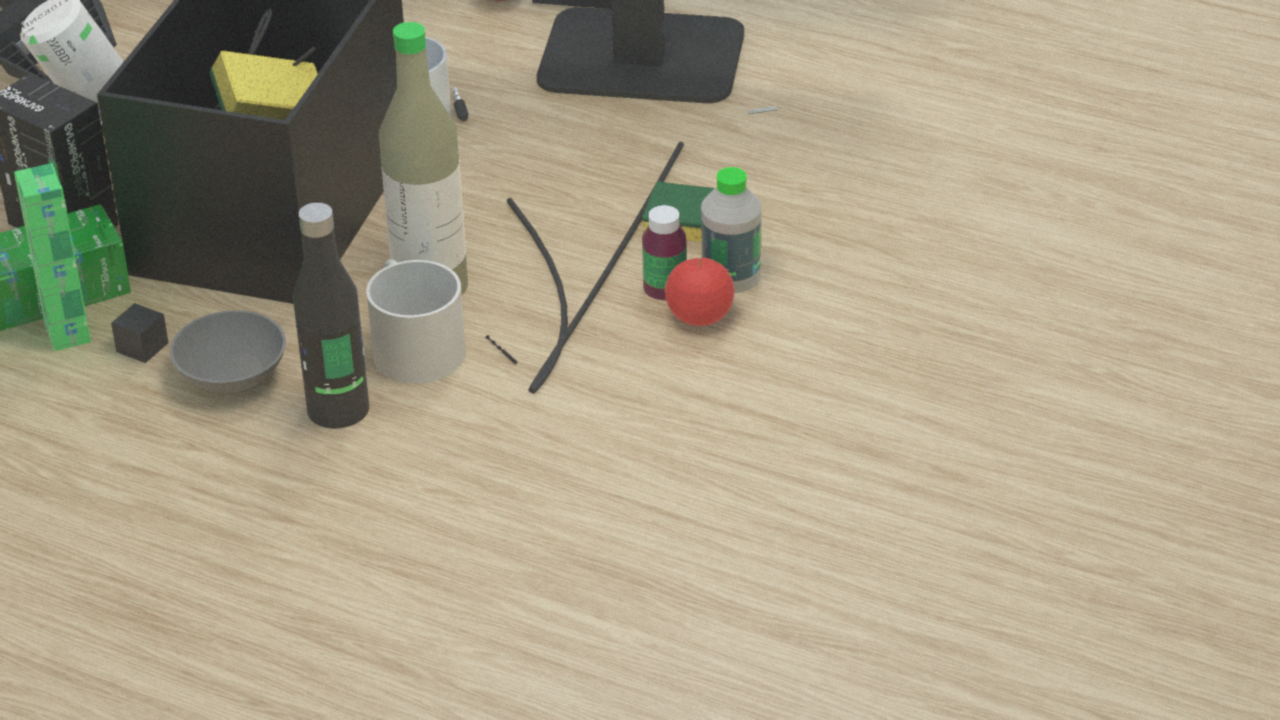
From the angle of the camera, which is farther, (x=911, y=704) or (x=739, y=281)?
(x=739, y=281)

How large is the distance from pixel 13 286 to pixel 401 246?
15.13 inches

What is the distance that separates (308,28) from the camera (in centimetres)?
284.8

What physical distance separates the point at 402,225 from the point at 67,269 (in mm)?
325

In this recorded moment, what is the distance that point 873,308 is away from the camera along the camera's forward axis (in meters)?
2.67

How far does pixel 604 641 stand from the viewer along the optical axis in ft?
7.59

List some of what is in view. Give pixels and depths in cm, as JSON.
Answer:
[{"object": "mug", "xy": [416, 321], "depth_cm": 254.3}, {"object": "monitor", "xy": [641, 53], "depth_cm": 299.4}]

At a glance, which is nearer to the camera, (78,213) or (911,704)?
(911,704)

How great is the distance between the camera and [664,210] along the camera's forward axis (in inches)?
104.37

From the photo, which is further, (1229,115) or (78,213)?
(1229,115)

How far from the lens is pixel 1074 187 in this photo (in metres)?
2.82

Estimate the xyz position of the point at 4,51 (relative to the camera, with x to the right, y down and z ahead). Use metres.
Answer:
(-0.693, -0.337, 2.923)

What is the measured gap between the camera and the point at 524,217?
2788mm

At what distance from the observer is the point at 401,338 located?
2557mm

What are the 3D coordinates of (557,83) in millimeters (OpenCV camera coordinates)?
(-92, -307, 2979)

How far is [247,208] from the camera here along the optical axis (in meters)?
2.63

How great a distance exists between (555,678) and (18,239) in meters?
0.78
